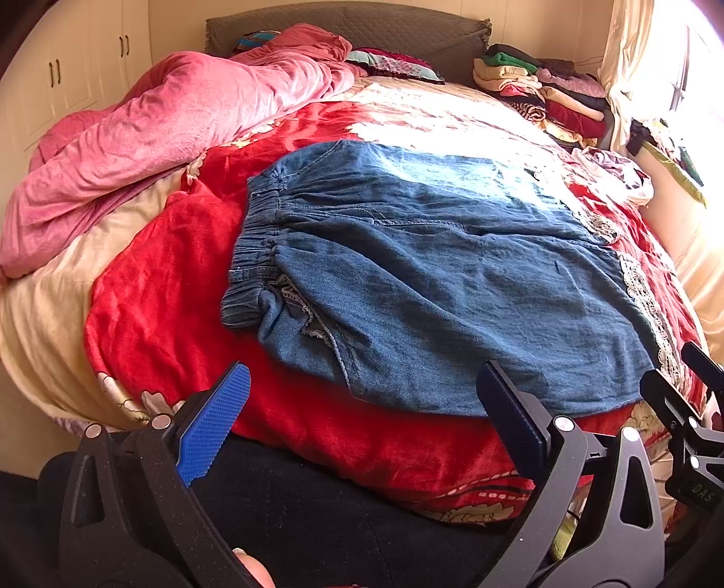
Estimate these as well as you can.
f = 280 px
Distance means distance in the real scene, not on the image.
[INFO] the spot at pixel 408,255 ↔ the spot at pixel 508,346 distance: 10.3 cm
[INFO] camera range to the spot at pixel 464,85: 154.8 cm
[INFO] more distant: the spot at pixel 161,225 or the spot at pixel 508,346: the spot at pixel 161,225
